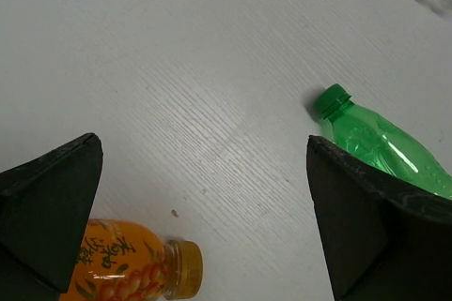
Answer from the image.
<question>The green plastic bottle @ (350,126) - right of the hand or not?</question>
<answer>Yes</answer>
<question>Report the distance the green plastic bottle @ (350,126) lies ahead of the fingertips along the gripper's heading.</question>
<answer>0.102 m ahead.</answer>
